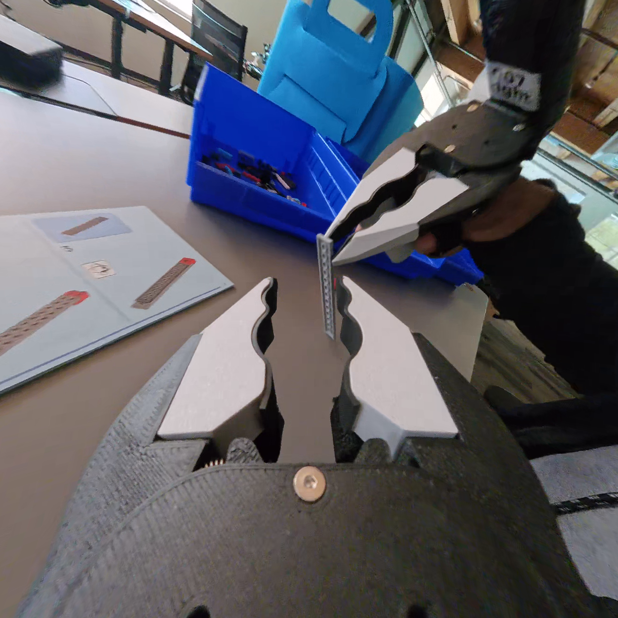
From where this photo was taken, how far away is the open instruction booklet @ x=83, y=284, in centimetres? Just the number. 18
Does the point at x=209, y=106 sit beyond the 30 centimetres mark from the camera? Yep
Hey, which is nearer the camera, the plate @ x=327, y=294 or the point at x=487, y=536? point at x=487, y=536
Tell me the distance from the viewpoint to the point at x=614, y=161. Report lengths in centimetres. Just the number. 412
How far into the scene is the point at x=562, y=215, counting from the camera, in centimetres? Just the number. 22
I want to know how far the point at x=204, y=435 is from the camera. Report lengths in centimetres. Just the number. 6
